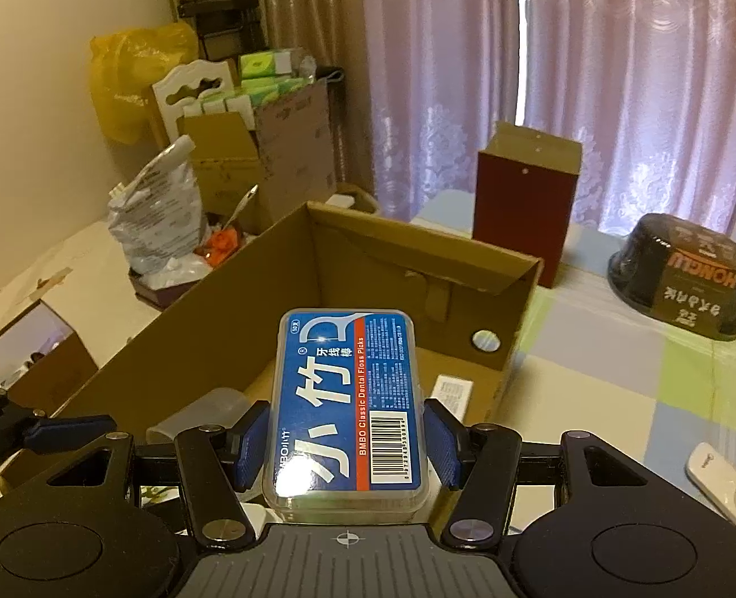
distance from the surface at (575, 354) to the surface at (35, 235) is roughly 154 cm
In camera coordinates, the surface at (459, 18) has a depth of 116 cm.
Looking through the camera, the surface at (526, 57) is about 113 cm away.
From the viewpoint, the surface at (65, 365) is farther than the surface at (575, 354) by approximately 29 cm.
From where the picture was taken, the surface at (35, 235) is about 110 cm away.
